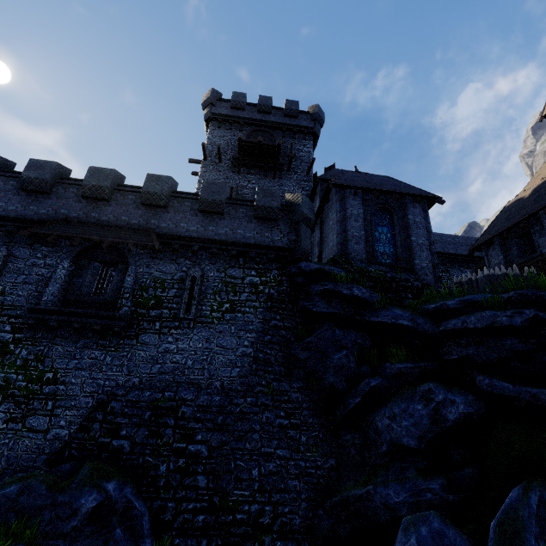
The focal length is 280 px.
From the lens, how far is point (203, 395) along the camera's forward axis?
463 inches

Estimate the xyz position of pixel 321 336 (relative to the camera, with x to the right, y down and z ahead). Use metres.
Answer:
(2.23, 2.93, 12.68)

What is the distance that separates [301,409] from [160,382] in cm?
624

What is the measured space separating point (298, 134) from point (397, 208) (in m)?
14.1

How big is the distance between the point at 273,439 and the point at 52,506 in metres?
7.28

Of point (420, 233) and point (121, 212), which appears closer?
point (121, 212)

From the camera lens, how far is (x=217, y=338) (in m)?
13.0

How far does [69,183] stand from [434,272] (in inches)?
810

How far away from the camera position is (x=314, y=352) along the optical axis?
1252 centimetres

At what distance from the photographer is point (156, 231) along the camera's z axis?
1422cm

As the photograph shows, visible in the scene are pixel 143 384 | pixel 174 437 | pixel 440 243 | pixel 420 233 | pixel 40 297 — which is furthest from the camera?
pixel 440 243

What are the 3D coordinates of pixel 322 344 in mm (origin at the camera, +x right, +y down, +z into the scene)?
(2252, 3255, 12562)

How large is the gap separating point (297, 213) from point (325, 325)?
6342 mm

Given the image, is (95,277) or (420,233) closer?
(95,277)

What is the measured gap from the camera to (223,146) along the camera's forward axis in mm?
24647

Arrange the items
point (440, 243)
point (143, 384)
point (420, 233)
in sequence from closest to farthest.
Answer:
point (143, 384) < point (420, 233) < point (440, 243)

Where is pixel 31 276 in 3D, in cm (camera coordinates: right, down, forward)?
(-1150, 16, 1315)

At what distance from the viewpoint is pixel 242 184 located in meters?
23.3

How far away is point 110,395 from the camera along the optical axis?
11645 mm

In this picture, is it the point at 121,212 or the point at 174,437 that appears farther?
the point at 121,212

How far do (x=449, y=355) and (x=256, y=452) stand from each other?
334 inches

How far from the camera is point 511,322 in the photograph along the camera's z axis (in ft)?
30.2

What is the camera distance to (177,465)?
412 inches
